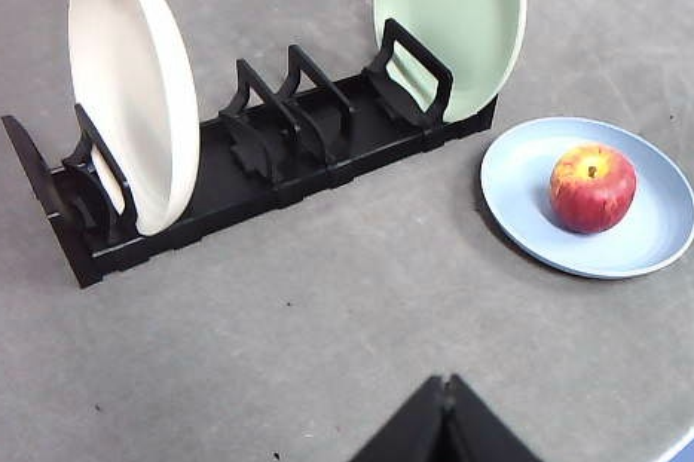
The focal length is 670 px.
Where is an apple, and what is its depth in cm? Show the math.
Position in the image: (595, 187)
Endpoints: (577, 231), (605, 145)
Span in pixels = sqrt((605 - 577)^2 + (231 - 145)^2) = 90 px
Physical span ≈ 8.3 cm
Distance from the camera = focal length * physical span / span in pixels = 670 * 8.3 / 90 = 61.8 cm
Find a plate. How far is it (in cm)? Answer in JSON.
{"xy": [656, 222], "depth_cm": 62.0}
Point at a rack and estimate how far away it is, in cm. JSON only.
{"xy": [256, 156], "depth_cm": 59.1}
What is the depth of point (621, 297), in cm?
56.7
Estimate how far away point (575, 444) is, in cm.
47.9
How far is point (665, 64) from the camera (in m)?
0.79
